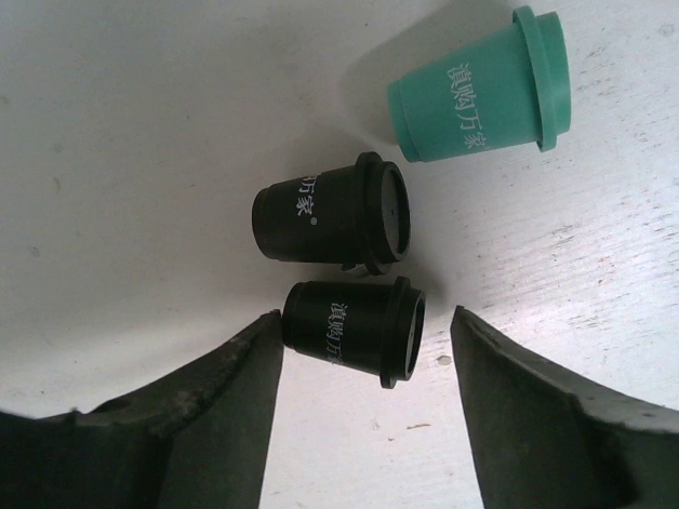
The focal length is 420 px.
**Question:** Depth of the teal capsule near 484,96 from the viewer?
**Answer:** 10.2 centimeters, roughly.

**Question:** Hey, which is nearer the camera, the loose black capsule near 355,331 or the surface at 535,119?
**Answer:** Closer: the surface at 535,119

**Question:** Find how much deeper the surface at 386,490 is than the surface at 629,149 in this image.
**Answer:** Looks like 6.2 centimeters.

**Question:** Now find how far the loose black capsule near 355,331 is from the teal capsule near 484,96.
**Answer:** Close to 7.5 centimeters.

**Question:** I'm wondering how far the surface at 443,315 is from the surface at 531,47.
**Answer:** 9.3 centimeters

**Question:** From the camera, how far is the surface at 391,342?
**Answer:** I'd say 12.7 centimeters.

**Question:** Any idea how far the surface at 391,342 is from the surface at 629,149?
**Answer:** I'd say 9.4 centimeters.

